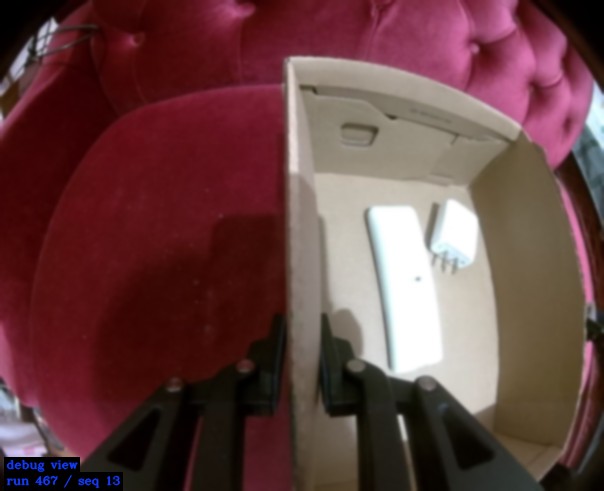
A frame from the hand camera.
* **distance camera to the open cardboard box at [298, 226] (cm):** 6.9
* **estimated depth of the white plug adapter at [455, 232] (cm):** 16.5
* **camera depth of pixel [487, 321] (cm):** 16.8
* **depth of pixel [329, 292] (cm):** 17.3
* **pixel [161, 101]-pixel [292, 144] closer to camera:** pixel [292, 144]
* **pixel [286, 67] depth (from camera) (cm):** 9.9
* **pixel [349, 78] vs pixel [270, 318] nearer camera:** pixel [349, 78]
